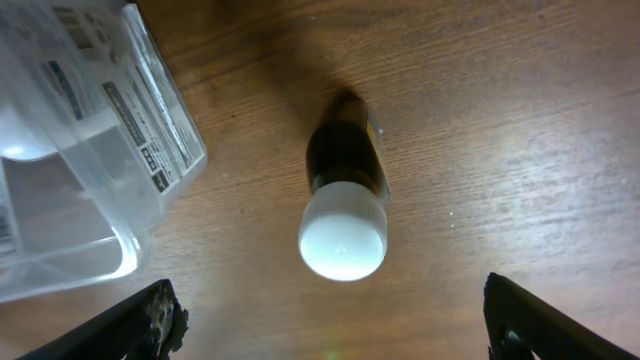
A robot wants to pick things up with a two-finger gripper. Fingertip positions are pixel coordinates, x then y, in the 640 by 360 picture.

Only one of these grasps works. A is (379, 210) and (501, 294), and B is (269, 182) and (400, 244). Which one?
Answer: B

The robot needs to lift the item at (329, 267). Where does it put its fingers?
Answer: [[285, 210], [407, 169]]

